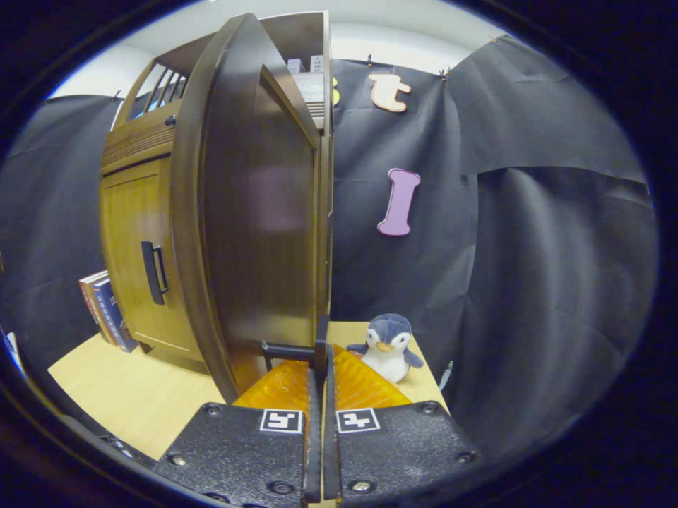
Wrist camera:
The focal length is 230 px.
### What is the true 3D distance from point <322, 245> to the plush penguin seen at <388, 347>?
Around 277 mm

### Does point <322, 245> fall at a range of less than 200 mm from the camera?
No

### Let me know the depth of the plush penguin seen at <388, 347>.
Around 419 mm

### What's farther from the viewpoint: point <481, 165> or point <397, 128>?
Point <397, 128>

